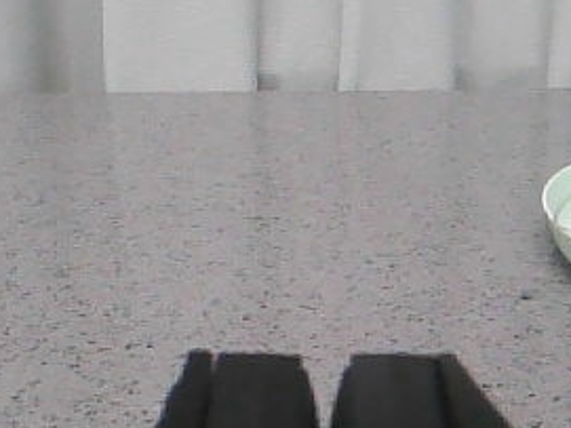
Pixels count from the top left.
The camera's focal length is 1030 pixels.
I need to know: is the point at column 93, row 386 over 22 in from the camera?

No

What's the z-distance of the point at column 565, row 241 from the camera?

About 15.8 in

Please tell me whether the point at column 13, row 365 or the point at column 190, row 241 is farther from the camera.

The point at column 190, row 241

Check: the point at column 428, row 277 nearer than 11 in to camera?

No

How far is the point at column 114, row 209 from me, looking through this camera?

About 19.7 in

